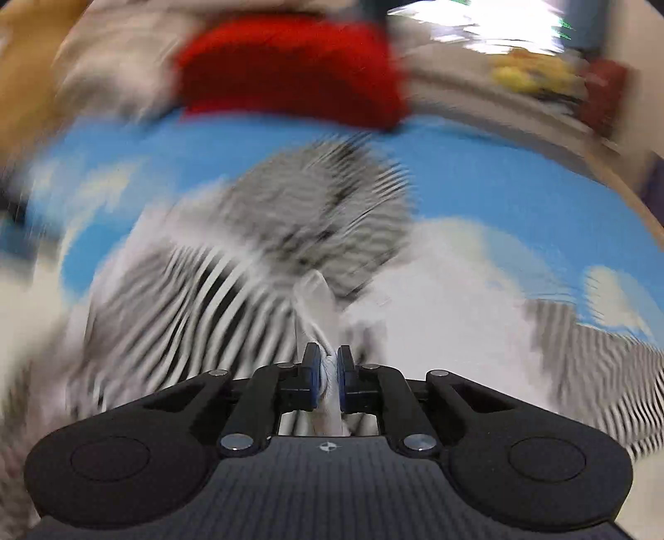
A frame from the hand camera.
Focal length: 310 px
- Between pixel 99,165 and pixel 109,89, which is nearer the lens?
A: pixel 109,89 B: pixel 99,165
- B
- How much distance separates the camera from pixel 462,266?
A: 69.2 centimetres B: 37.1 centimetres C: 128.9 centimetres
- B
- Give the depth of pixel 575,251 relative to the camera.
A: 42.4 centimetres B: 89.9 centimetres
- A
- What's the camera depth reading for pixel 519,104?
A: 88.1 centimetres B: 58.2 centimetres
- A
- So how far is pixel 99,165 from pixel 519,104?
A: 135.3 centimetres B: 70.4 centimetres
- A
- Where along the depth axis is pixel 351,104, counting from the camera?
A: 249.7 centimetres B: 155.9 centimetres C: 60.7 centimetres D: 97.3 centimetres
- C
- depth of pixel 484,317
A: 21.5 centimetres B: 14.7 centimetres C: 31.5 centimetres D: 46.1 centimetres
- C
